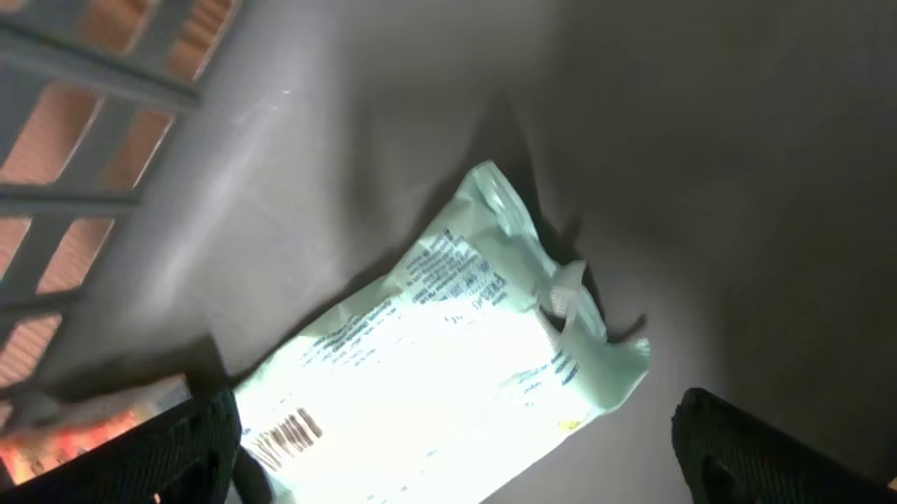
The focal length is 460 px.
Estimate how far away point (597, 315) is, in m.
0.148
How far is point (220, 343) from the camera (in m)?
0.158
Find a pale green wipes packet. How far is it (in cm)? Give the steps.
Location: (430, 387)
Opposite edges: (356, 292), (517, 474)
Span in the image = √((517 − 356)² + (474 − 292)²) = 243 px
Physical span ≈ 8.0 cm
Depth = focal length × physical span ÷ span in the image = 460 × 8.0 ÷ 243 = 15.1 cm
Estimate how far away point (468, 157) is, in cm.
14.7
